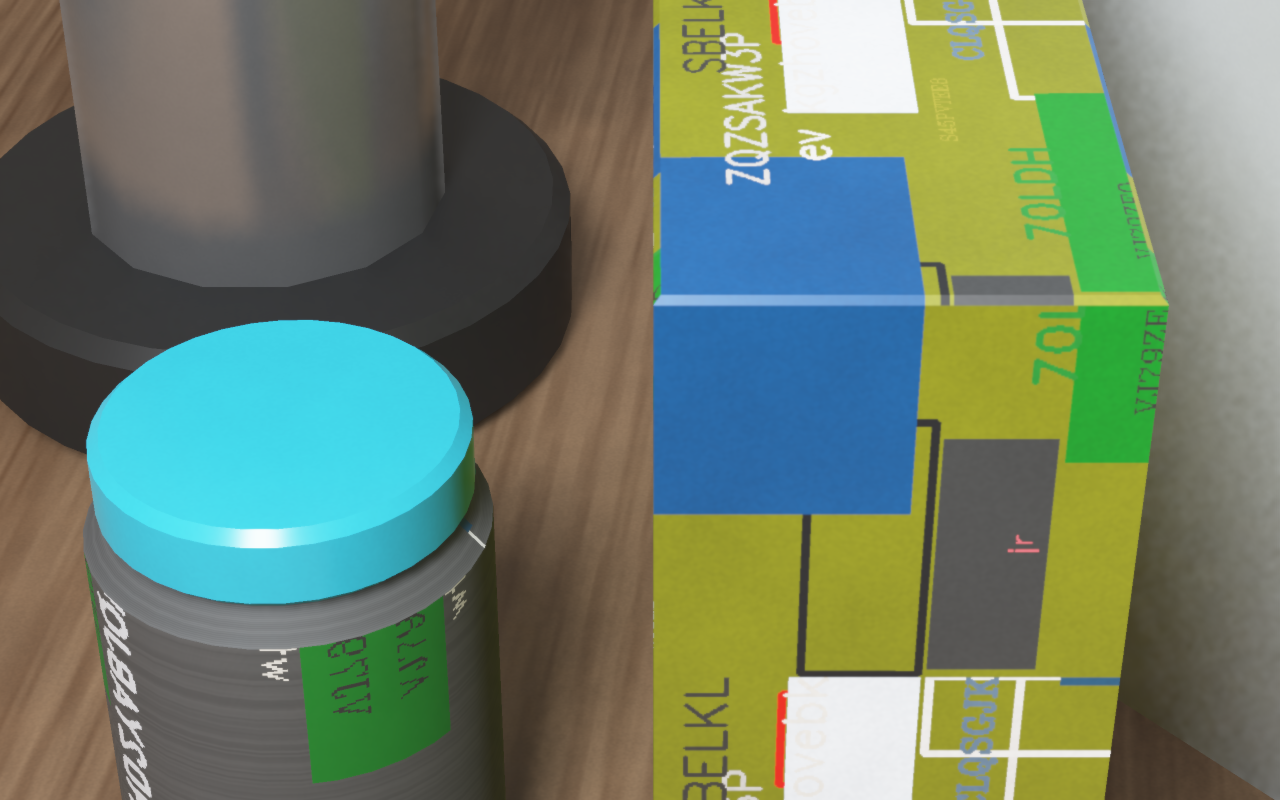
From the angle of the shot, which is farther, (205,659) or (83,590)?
(83,590)

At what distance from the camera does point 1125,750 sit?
532 mm

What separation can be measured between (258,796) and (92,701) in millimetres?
115

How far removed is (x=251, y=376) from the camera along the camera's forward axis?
44.8 centimetres

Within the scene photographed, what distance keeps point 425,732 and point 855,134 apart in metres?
0.165

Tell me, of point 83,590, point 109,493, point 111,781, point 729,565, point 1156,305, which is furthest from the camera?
point 83,590

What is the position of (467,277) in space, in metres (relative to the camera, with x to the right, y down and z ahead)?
(-0.039, -0.028, 0.609)

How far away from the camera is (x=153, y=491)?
42.3 centimetres

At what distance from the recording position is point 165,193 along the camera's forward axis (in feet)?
1.954

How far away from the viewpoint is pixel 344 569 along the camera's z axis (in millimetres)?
420

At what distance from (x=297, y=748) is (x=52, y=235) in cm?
22.7

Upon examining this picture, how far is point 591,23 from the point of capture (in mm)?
786

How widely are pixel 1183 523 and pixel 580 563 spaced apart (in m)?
0.136

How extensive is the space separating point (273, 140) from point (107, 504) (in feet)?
0.573

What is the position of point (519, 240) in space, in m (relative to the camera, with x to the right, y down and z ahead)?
(-0.028, -0.037, 0.622)

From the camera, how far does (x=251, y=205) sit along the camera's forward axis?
0.594 m

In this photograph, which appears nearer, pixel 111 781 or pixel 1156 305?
pixel 1156 305

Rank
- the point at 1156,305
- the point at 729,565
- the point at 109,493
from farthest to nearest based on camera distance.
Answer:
the point at 109,493, the point at 729,565, the point at 1156,305

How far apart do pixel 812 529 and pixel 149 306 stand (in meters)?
0.323

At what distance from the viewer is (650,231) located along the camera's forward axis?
692mm

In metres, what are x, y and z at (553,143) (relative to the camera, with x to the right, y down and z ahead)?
(-0.023, -0.069, 0.729)

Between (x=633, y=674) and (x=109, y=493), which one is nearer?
(x=109, y=493)

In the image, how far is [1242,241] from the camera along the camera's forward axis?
1.543 feet
